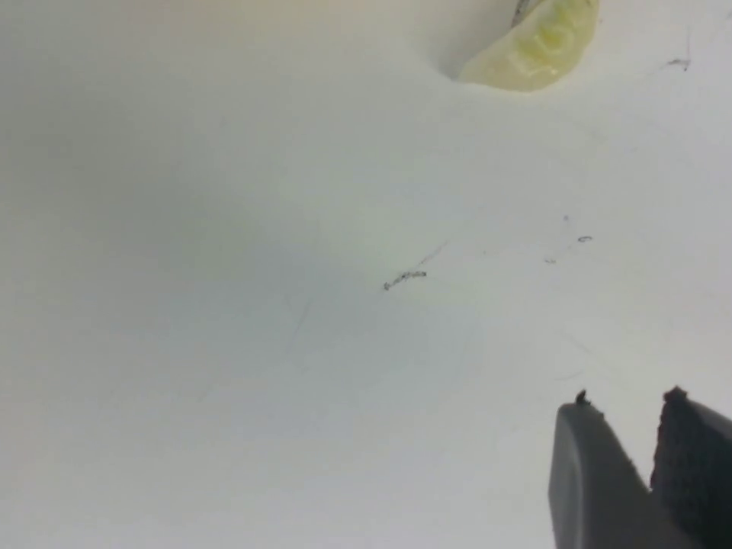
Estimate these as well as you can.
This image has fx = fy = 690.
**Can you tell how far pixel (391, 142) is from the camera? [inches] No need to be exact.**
11

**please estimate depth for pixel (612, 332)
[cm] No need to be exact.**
23

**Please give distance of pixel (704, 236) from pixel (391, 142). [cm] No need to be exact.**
11

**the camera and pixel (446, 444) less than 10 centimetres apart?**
No.

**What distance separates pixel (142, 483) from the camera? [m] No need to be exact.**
0.26

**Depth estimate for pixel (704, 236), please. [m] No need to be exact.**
0.23

